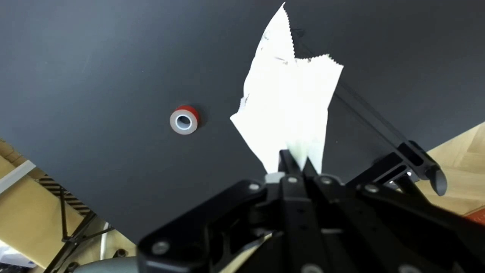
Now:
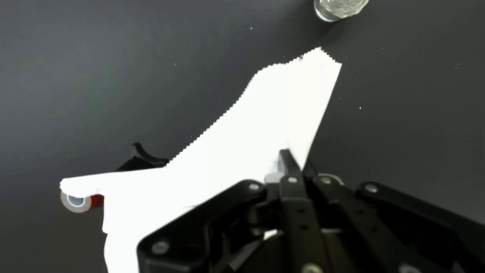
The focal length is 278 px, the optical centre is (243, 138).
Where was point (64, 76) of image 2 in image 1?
[142, 14]
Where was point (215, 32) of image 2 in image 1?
out of view
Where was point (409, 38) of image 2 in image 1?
out of view
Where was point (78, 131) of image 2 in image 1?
[167, 64]
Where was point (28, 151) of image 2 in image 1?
[129, 95]
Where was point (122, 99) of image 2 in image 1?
[199, 20]
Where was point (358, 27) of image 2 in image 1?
out of view
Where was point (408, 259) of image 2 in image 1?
on the gripper
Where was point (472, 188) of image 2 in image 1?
out of view
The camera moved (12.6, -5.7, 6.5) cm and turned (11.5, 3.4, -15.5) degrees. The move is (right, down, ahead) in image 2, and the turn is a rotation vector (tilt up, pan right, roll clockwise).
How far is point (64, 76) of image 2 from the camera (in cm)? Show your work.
Same point in image 1: (142, 14)
Lens distortion: small
With the camera's turn undone = (142, 14) rotated by (-11.5, -3.4, 15.5) degrees = (159, 51)
Disparity in x = 159 − 64 = 95 px
Pixels from centre = 159 − 243 = -84 px
Depth = (focal length × move right − pixels from centre × move ahead) / disparity = (278 × 12.6 − (-84) × 6.5) / 95 = (3502.8 − (-546)) / 95 = 4048.8 / 95 = 42.6 cm
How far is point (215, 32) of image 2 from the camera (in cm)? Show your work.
Same point in image 1: out of view, so can't triangulate
Depth by eye ≈ 39.3 cm
